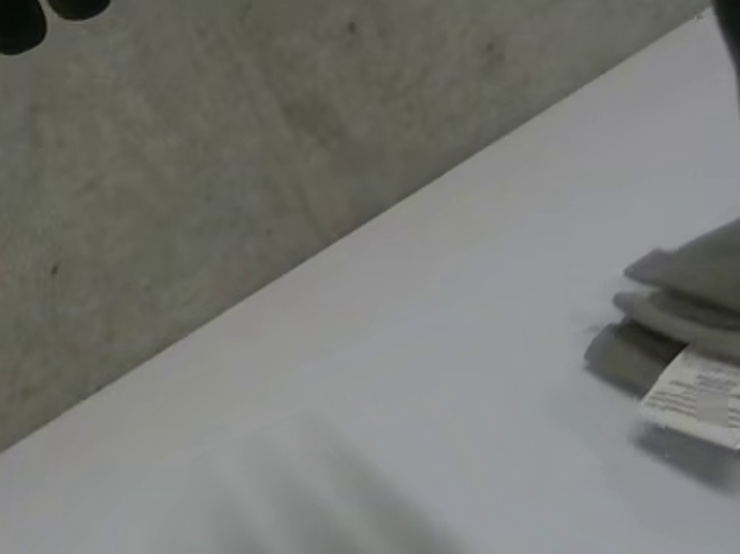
(1) Please tell me the depth of pixel (x=91, y=336) as seen from the camera.
Solution: In this image, the depth of pixel (x=91, y=336) is roughly 59 cm.
(2) In this picture, how far from the camera is pixel (x=296, y=484)?
Solution: The z-distance from the camera to pixel (x=296, y=484) is 35 cm.
(3) Pixel (x=196, y=383) is how far from the camera?
Solution: From the viewpoint of this photo, pixel (x=196, y=383) is 52 cm away.
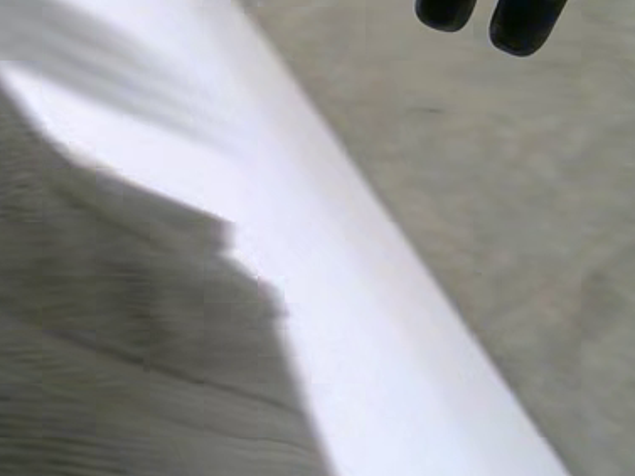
(4) Please tell me the depth of pixel (x=618, y=375) as seen from the camera.
Solution: In this image, the depth of pixel (x=618, y=375) is roughly 56 cm.
(5) In this picture, how far from the camera is pixel (x=63, y=29)?
Solution: The z-distance from the camera to pixel (x=63, y=29) is 38 cm.
(6) Pixel (x=561, y=285) is how far from the camera?
Solution: From the viewpoint of this photo, pixel (x=561, y=285) is 59 cm away.
